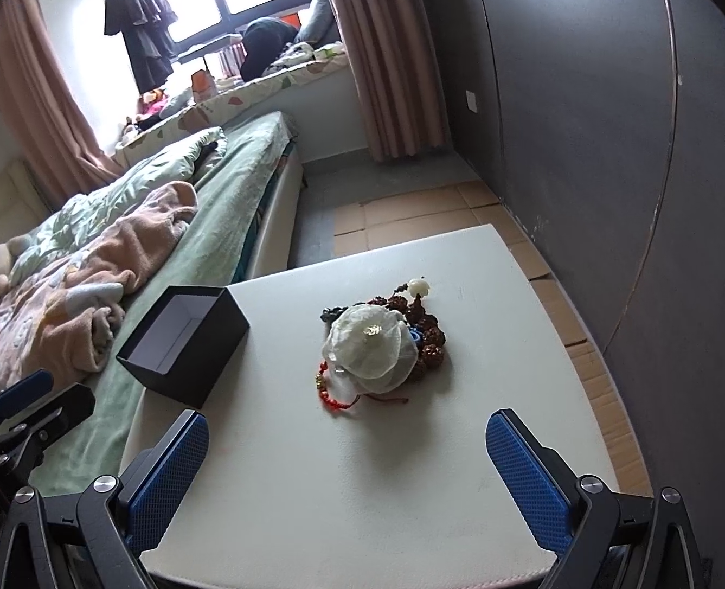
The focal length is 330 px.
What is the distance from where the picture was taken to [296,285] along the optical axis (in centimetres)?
39.2

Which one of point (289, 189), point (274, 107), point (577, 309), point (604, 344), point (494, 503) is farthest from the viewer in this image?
point (274, 107)

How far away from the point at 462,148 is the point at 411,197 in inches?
17.74

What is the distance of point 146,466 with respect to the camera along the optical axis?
0.07 metres

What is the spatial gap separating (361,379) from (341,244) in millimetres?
1042

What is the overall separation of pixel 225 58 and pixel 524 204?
2253 mm

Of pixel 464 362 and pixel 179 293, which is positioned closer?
pixel 464 362

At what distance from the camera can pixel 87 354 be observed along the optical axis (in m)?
0.35

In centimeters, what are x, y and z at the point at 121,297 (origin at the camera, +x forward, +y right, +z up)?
(45.6, -40.4, 0.2)

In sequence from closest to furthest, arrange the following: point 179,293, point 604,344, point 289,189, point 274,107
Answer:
point 179,293 → point 604,344 → point 289,189 → point 274,107

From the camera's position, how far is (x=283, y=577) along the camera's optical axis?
0.16 meters

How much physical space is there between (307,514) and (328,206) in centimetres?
142.1

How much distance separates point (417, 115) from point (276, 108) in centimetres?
72.4

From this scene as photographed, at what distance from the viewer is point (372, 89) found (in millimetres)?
1371

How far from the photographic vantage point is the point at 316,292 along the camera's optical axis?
375 millimetres

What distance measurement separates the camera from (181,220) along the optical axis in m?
0.63

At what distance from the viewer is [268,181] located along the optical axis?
3.529 feet

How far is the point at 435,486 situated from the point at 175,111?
2.50m

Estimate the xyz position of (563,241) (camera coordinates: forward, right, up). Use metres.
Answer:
(0.787, 0.547, 0.153)

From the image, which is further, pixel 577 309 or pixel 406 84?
pixel 406 84

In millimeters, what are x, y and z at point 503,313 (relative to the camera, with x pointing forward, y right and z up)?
(287, 129, -16)

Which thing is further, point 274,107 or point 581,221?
point 274,107

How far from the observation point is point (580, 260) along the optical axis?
0.71 m
